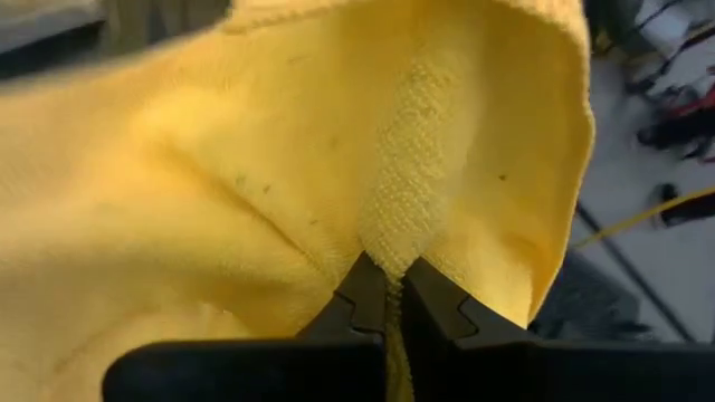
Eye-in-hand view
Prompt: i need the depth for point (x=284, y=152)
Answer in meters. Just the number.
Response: 0.116

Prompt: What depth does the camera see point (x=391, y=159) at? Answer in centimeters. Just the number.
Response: 9.2

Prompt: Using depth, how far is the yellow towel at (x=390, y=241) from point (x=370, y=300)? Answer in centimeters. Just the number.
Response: 2.2

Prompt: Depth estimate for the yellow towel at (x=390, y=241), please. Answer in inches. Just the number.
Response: 3.6

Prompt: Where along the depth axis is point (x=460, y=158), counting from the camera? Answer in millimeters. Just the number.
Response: 96

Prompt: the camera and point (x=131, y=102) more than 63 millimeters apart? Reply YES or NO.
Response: YES

